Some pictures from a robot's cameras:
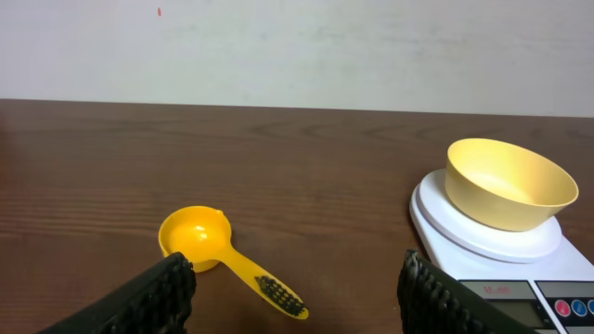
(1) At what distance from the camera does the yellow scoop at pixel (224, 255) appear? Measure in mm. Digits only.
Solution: 268
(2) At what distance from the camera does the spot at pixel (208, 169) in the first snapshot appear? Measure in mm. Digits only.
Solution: 420
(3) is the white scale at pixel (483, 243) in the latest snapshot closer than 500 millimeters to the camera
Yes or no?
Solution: yes
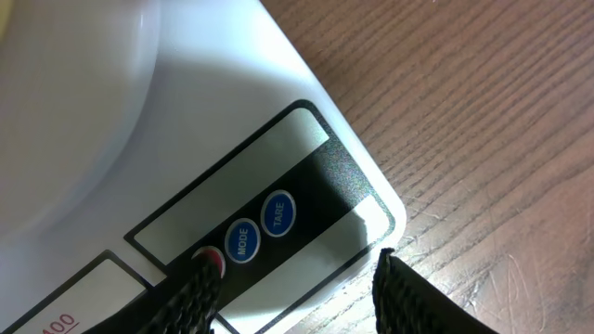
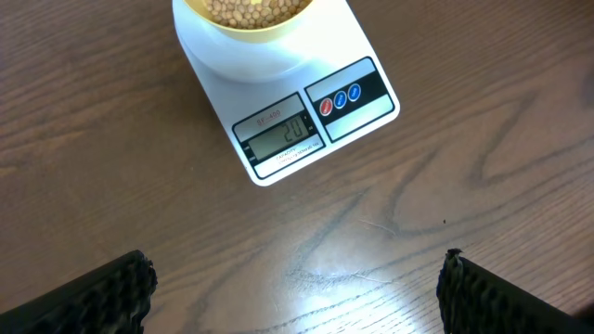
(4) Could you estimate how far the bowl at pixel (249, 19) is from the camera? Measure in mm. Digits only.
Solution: 239
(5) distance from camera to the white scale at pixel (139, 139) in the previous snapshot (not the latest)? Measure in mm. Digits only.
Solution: 83
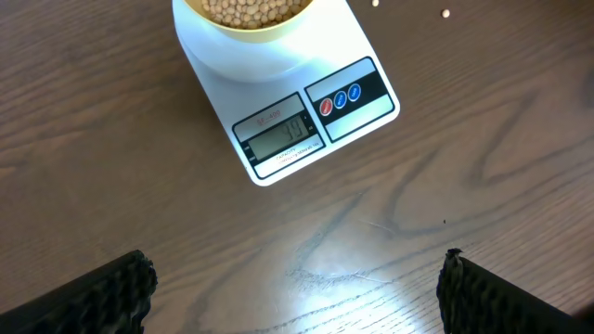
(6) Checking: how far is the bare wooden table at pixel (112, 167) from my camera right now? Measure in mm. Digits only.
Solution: 285
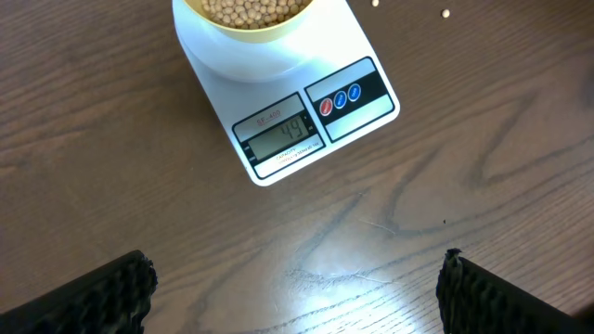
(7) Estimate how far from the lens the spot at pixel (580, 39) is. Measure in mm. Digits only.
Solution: 296
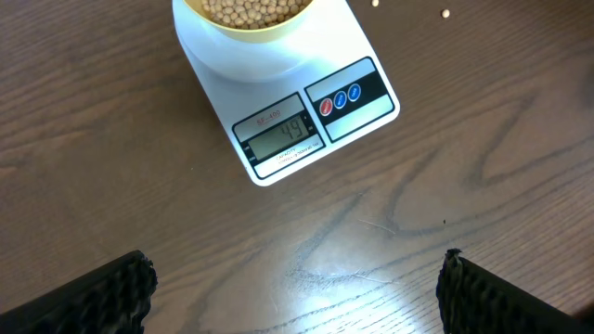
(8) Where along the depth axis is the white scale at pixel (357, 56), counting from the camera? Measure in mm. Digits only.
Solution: 271
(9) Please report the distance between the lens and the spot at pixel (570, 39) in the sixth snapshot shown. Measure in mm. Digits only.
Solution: 296
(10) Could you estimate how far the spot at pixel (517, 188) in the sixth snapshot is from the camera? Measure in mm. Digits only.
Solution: 286
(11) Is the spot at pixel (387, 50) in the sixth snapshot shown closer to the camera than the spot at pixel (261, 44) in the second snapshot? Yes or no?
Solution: no
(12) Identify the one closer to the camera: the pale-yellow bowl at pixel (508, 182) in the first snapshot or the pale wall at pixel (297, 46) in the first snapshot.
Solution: pale-yellow bowl
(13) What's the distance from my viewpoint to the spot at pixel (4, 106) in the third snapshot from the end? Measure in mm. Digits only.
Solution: 288
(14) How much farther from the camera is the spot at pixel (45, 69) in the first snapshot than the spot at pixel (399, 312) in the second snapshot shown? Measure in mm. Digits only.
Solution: 485
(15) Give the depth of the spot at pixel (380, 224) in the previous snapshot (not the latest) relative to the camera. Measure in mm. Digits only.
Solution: 283
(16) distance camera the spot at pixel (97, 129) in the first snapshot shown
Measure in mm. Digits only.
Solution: 497
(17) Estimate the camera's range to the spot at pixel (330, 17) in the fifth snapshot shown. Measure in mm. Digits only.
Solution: 261
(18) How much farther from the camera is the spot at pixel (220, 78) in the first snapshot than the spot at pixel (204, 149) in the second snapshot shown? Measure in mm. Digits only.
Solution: 488
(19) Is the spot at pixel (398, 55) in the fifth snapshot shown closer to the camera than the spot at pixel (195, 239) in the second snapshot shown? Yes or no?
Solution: no
